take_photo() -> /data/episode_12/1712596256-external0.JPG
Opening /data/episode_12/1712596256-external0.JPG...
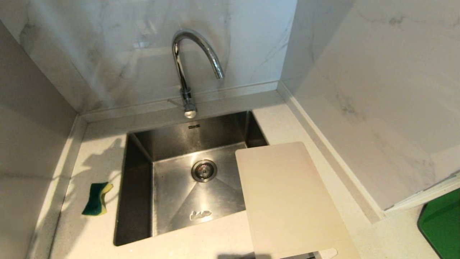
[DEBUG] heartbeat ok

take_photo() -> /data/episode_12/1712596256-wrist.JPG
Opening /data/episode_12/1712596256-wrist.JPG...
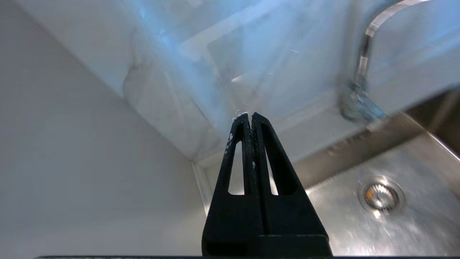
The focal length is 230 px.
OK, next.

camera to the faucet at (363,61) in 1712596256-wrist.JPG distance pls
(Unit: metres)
0.441 m
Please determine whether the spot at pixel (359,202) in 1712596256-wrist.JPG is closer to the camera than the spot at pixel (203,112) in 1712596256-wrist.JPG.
nope
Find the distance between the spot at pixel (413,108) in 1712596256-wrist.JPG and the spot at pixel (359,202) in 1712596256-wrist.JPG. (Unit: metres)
0.289 m
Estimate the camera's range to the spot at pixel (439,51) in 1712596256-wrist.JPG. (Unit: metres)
0.586 m
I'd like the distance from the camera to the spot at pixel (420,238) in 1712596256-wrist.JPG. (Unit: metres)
0.590 m
